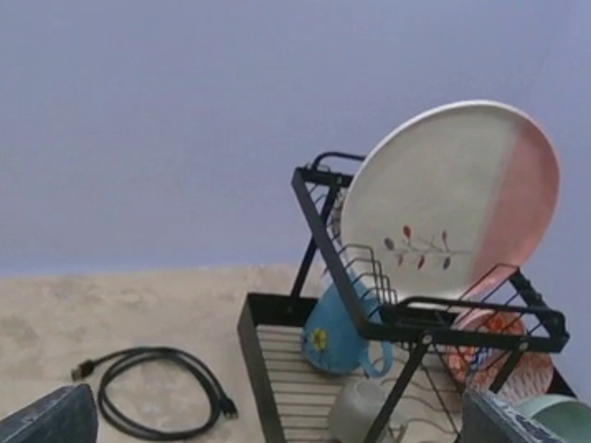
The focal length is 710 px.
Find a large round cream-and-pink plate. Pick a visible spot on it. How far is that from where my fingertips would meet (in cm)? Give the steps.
Where the fingertips would meet: pixel (275, 399), depth ~ 14.8 cm
Large round cream-and-pink plate: pixel (454, 185), depth ~ 64.0 cm
Ahead = object depth - fingertip depth = 64.0 - 14.8 = 49.2 cm
Right of the fingertips ~ 13.6 cm
Down from the fingertips ~ -10.9 cm
Distance = sqrt(ahead**2 + right**2 + down**2) = sqrt(49.2**2 + 13.6**2 + (-10.9)**2) = 52.2 cm
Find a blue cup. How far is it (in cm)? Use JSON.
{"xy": [334, 344], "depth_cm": 83.8}
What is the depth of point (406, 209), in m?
0.641
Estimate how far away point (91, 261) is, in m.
0.920
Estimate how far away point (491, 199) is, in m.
0.658
